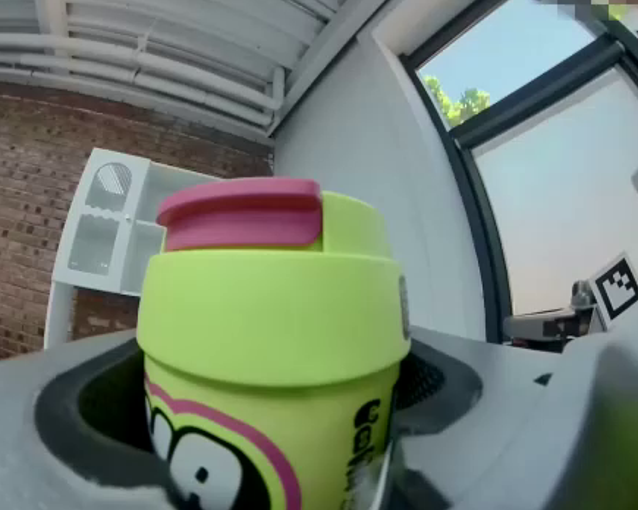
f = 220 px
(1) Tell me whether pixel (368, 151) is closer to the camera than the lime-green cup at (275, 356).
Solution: no
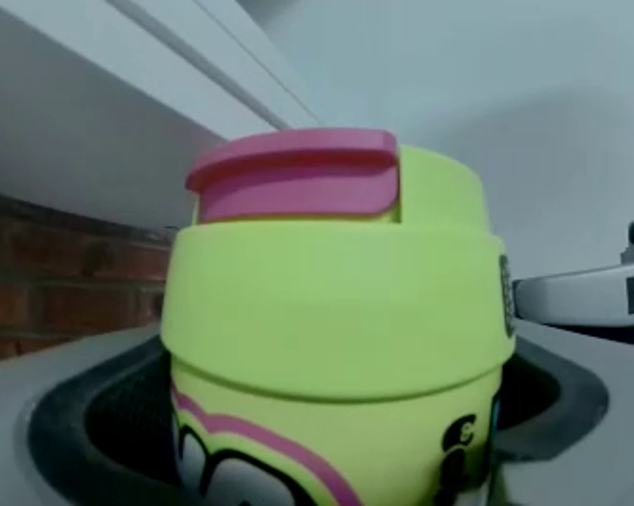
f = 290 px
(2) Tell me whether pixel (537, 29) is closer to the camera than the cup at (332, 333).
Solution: no
